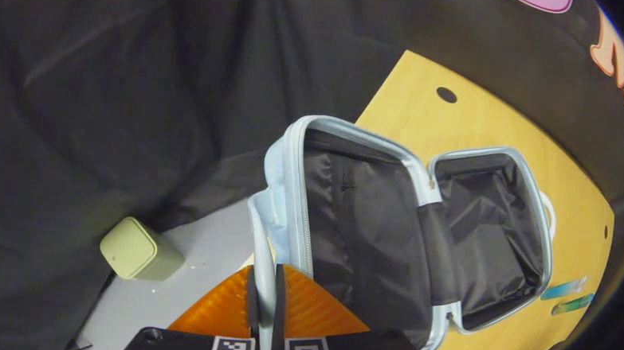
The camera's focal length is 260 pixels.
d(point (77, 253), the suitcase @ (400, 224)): 90.9 cm
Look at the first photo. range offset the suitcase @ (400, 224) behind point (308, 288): 16.3 cm
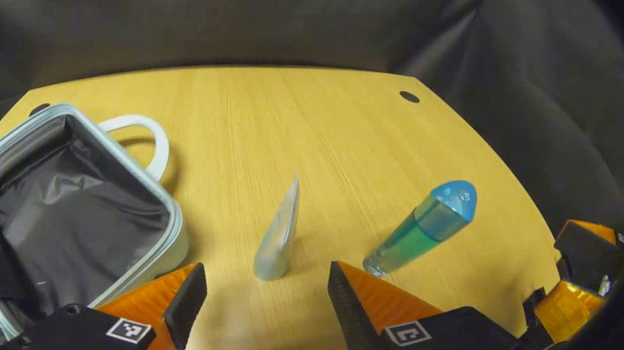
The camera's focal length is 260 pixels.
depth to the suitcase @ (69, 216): 17.8 cm
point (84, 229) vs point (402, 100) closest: point (84, 229)
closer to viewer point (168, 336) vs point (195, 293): point (168, 336)
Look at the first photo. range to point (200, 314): 8.2 cm
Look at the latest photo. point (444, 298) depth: 22.5 cm
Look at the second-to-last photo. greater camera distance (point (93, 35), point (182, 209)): point (182, 209)
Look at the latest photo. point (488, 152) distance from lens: 47.2 cm
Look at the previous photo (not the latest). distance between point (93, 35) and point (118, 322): 126.1 cm
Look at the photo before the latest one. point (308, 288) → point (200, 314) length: 5.4 cm
